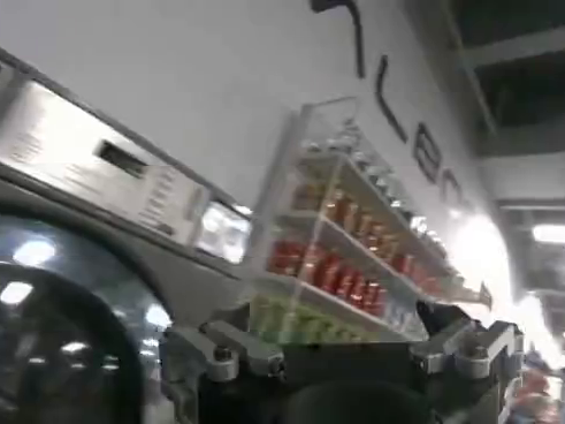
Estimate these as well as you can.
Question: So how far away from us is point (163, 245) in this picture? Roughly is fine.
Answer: 2 feet.

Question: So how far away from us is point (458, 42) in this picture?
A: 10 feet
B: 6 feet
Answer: A

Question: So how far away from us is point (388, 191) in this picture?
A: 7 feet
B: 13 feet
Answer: A

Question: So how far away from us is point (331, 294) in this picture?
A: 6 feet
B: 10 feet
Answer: A

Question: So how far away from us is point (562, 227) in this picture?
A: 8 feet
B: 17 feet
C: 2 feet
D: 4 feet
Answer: B

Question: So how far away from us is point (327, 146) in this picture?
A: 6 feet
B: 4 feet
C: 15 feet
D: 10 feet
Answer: A

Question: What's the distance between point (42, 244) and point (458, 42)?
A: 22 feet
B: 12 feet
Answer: B

